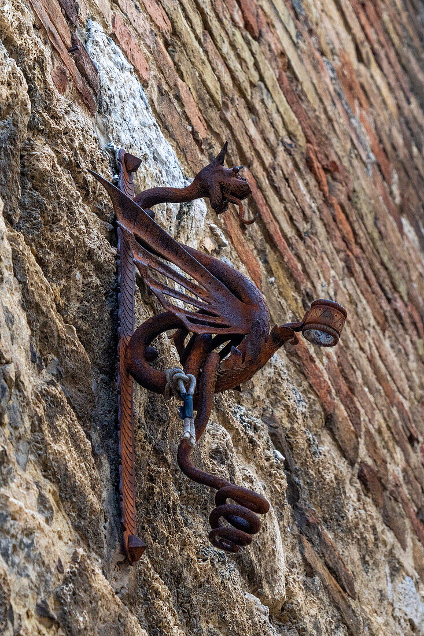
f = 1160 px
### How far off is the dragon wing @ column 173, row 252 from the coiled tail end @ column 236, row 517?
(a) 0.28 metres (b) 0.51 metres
(b)

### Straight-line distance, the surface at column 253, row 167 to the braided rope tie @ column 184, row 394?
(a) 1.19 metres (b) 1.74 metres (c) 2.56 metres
(a)

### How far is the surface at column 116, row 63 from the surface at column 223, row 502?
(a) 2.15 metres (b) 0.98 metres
(b)

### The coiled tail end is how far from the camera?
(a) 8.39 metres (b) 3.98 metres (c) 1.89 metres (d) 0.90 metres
(c)

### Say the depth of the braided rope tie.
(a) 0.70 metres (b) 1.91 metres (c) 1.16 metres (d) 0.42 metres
(b)

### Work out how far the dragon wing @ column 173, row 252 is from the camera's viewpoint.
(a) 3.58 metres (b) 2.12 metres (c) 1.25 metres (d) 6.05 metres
(b)

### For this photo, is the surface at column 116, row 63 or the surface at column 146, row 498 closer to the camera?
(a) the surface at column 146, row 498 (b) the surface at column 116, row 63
(a)

